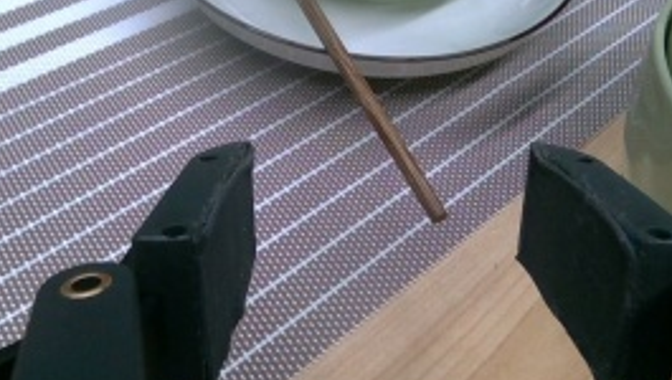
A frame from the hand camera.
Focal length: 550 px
Depth comparison between the spot at (x=622, y=241) and the spot at (x=282, y=297): which is farther? The more distant is the spot at (x=282, y=297).
Give me the depth of the spot at (x=447, y=171). Give it in m. About 0.195 meters.
Figure out the depth difference between the spot at (x=191, y=150) and the closer spot at (x=566, y=259)
Give it in m. Looks like 0.106 meters.
what depth is the spot at (x=13, y=249) at
Give it in m. About 0.171 meters from the camera.
